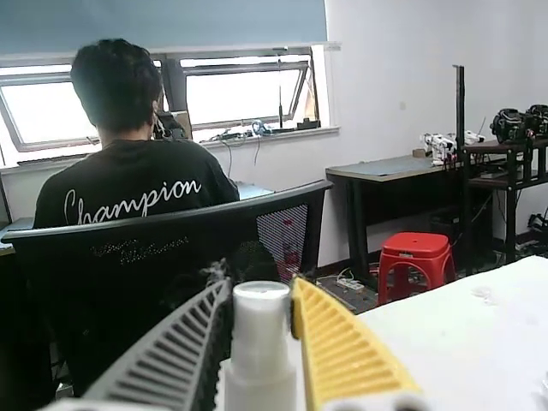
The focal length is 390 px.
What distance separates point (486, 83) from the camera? 102 inches
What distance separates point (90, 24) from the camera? 69 inches
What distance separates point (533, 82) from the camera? 105 inches
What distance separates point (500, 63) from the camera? 102 inches
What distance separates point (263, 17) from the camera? 78 inches
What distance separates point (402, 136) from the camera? 96 inches
